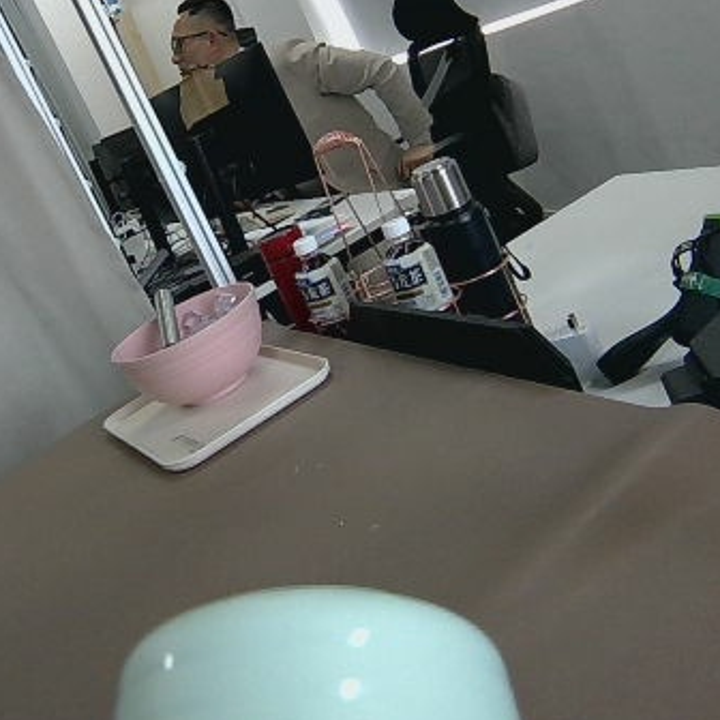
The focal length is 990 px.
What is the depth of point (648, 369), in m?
0.993
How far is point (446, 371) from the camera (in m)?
0.964
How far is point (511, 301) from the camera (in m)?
1.149
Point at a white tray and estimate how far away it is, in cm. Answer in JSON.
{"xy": [172, 433], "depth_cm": 115.8}
